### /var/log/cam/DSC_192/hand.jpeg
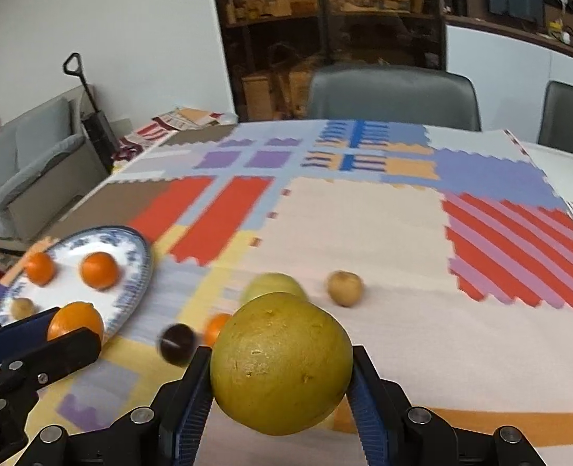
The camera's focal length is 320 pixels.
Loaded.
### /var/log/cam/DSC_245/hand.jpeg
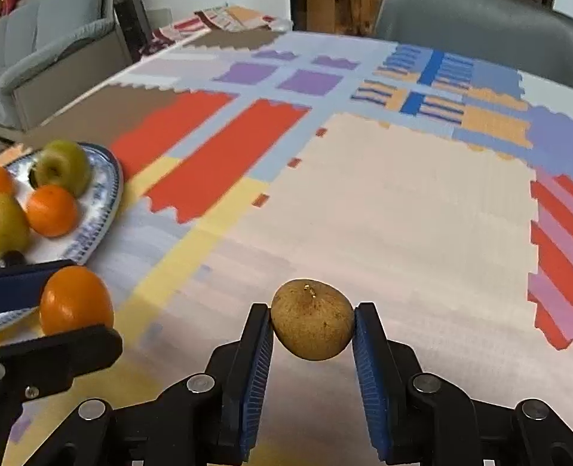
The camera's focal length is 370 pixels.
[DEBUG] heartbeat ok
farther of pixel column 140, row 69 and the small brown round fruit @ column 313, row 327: pixel column 140, row 69
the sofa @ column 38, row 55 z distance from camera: 1.334m
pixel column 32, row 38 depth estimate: 1.926m
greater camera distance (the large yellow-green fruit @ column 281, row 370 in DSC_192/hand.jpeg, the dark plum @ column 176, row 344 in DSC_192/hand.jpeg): the dark plum
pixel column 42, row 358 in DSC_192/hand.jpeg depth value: 0.102m
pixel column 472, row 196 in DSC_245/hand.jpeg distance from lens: 0.244m
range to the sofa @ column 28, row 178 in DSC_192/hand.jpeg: 1.375m
